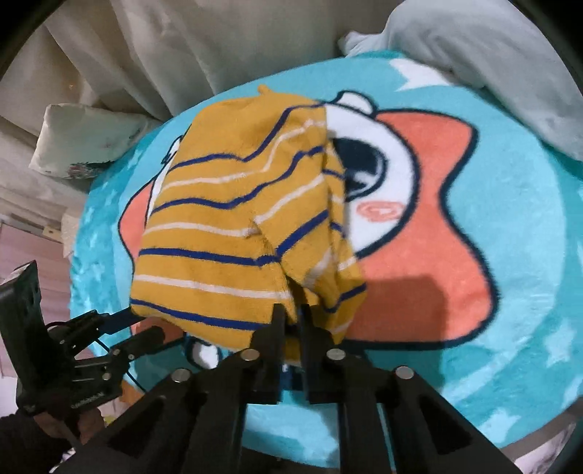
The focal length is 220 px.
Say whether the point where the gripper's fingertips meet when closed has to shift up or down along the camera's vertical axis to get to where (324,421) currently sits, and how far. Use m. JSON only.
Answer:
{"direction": "down", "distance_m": 0.108}

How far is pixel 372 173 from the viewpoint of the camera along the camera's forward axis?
183mm

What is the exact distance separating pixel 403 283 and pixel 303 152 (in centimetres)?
12.2

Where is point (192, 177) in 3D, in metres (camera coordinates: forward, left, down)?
(0.165, 0.079, -0.061)

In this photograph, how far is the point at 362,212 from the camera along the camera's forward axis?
0.593ft

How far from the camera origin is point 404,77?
0.626 feet

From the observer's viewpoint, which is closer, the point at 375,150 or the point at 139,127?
the point at 375,150

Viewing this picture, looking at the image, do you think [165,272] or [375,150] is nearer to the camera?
[165,272]

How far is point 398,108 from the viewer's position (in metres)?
0.19

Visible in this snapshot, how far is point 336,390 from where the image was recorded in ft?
0.21

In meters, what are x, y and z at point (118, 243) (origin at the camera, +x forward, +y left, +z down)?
(0.323, 0.309, -0.015)

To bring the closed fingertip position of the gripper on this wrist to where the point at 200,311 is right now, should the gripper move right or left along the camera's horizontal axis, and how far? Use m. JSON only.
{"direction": "left", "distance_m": 0.061}

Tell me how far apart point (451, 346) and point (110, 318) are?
303mm

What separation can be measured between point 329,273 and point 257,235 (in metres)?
0.05

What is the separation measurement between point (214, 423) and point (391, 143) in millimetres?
235

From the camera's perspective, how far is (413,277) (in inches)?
6.08

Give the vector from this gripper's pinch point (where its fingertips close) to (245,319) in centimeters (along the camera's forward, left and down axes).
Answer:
(0.5, 2.8, 0.5)

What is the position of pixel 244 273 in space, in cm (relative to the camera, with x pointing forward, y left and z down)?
(13.7, 2.8, 1.4)

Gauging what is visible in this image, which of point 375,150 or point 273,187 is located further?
point 375,150

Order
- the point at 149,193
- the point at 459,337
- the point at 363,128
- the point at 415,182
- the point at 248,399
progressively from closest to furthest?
the point at 248,399 < the point at 459,337 < the point at 415,182 < the point at 363,128 < the point at 149,193

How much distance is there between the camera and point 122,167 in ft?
1.31

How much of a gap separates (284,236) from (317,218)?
0.02 meters

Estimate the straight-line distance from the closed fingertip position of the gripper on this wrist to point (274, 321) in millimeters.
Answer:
22

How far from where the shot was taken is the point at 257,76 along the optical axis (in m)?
0.32

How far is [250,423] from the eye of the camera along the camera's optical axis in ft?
0.56

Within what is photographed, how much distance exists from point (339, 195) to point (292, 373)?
5.85 inches

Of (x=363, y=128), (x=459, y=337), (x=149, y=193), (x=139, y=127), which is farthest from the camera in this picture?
(x=139, y=127)
